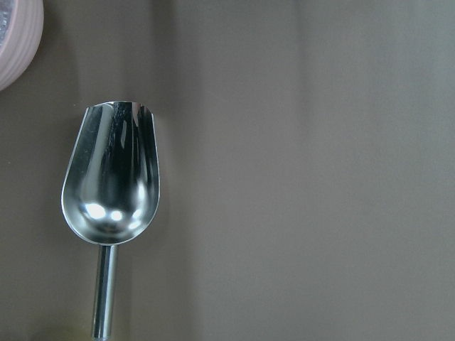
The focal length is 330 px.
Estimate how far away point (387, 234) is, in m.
0.365
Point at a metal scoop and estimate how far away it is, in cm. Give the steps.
Location: (111, 186)
Edges: (62, 208), (145, 228)
Size in pixels = √((145 - 62)² + (228 - 208)²) = 85 px
True size ≈ 8.5 cm
Depth = focal length · true size / size in pixels = 330 · 8.5 / 85 = 33.0 cm
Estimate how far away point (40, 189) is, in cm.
36.9
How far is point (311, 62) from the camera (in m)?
0.351
